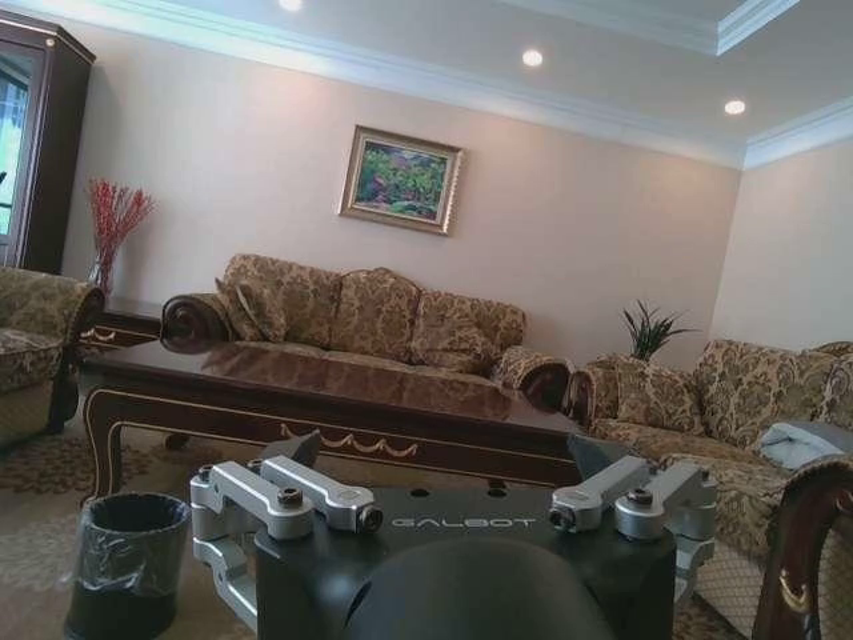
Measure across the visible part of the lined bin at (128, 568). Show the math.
True size ~ 21.3 cm
Edges: (77, 560), (178, 576)
Apparent size = sqrt((178 - 77)**2 + (576 - 560)**2) = 102 px
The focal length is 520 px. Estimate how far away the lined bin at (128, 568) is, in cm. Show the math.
Depth = focal length * true size / apparent size = 520 * 21.3 / 102 = 108.6 cm
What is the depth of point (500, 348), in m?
3.52
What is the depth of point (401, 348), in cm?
349.5
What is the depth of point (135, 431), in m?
2.49
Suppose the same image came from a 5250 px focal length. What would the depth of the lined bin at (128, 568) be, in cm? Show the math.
Depth = focal length * true size / apparent size = 5250 * 21.3 / 102 = 1096.3 cm
